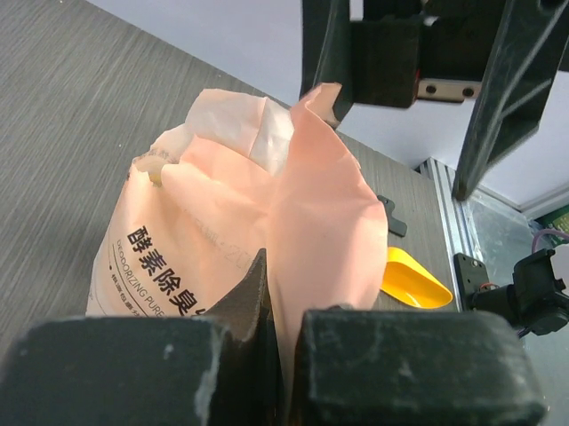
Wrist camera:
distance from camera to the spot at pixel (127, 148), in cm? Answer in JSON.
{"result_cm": 37.8}
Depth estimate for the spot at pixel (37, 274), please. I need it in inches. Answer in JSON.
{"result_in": 11.2}
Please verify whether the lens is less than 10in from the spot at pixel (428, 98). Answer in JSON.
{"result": true}
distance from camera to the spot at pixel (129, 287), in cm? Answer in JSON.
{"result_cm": 17.3}
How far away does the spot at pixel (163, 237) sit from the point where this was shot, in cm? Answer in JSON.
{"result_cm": 17.1}
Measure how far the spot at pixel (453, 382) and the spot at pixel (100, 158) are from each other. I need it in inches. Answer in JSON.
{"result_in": 15.5}
